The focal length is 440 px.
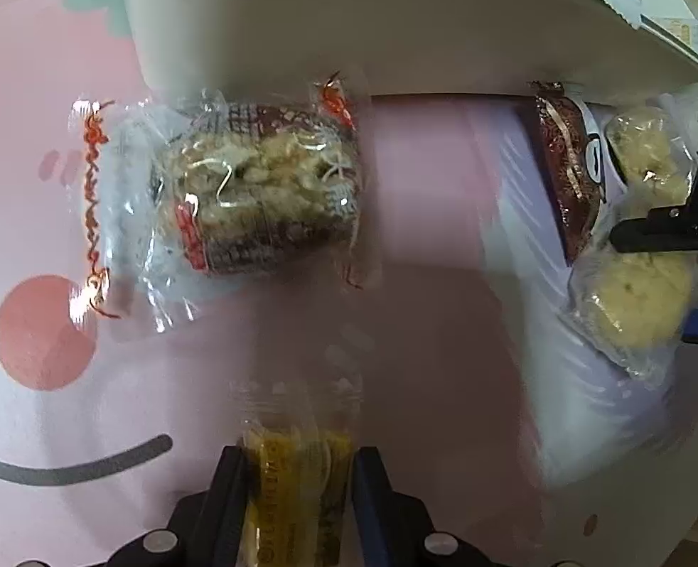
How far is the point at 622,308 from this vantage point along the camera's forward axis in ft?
0.54

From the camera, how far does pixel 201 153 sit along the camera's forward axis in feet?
0.32

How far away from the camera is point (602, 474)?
6.94 inches

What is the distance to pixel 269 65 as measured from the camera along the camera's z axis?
11.2 cm

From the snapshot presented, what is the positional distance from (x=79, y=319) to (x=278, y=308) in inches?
2.34

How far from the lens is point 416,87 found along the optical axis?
0.16 m

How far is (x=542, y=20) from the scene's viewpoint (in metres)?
0.12

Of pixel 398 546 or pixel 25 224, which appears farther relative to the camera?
pixel 25 224

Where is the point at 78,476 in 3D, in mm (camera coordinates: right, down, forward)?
(-76, 53, 98)

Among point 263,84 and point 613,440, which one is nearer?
point 263,84

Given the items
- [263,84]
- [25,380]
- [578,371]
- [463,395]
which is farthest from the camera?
[578,371]

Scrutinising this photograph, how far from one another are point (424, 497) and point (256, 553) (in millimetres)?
65

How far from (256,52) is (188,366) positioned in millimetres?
89

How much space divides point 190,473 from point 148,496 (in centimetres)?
1.5

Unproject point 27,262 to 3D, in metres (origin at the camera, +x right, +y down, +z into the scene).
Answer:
(-0.093, -0.010, 0.104)

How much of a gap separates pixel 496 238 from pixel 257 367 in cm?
10.5

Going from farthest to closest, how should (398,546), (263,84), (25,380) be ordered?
1. (263,84)
2. (25,380)
3. (398,546)

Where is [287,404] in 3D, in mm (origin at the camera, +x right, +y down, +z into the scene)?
(-18, 36, 125)

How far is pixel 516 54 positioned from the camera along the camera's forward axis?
140 millimetres

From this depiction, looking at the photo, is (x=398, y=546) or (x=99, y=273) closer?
(x=398, y=546)

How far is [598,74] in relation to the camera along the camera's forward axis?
0.17 m

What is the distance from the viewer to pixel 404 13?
0.10 metres

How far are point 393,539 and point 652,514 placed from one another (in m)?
0.24
